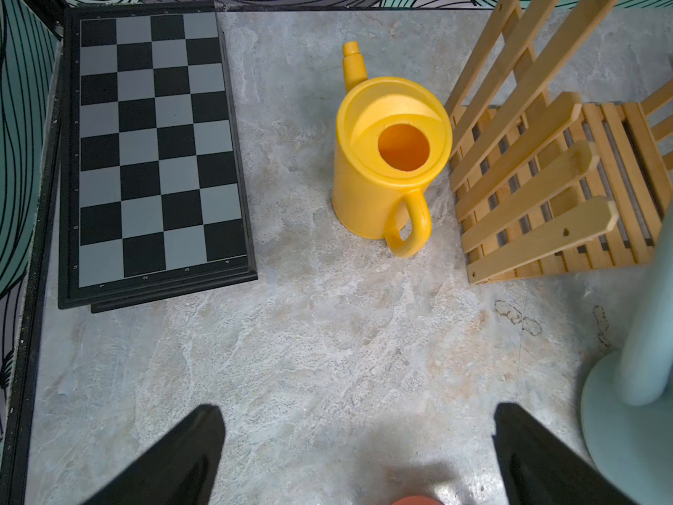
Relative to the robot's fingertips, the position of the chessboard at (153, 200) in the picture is higher.
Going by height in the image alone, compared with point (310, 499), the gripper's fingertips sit higher.
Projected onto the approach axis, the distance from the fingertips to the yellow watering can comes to 7.3 inches.
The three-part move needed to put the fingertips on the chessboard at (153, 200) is 7.7 inches left, 0.4 inches up and 8.0 inches forward.
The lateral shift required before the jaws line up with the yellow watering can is 1.2 inches right.
